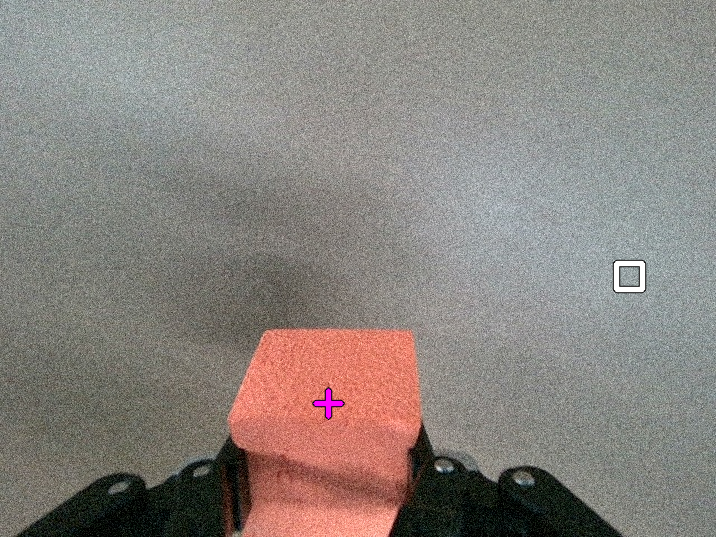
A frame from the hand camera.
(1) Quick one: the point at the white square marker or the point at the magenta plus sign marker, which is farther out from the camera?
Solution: the point at the white square marker
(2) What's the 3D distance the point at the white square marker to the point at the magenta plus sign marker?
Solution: 26.6 centimetres
